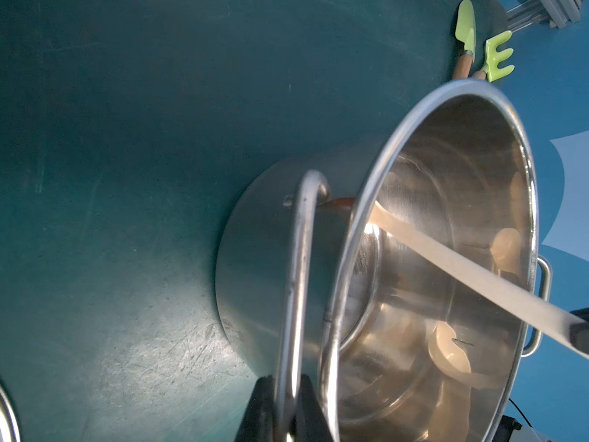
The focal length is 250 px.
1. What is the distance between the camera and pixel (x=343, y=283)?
About 9.4 centimetres.
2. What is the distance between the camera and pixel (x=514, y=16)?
About 53.3 centimetres.
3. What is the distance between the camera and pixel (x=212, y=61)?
About 21.5 centimetres.
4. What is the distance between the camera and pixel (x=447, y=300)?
About 26.5 centimetres.
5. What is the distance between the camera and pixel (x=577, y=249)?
About 48.5 centimetres.
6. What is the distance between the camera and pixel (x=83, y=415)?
About 18.2 centimetres.
